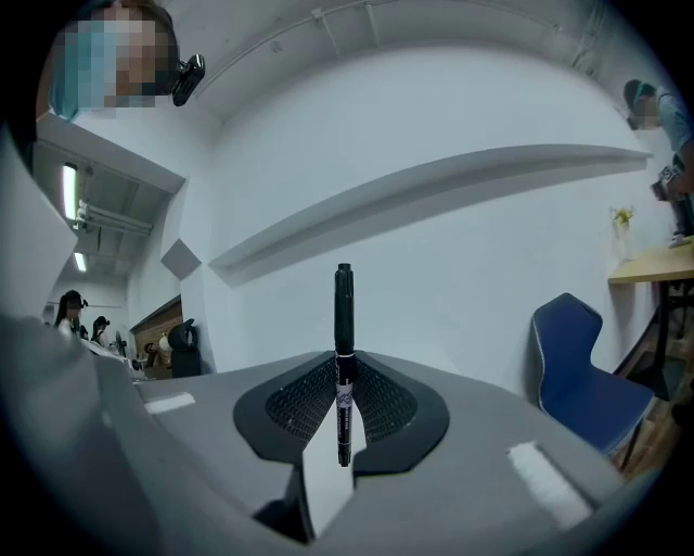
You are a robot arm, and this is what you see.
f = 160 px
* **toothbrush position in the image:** Not in the image
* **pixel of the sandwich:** Not in this picture
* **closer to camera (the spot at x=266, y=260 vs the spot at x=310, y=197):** The spot at x=310, y=197
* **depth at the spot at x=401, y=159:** 52.7 centimetres
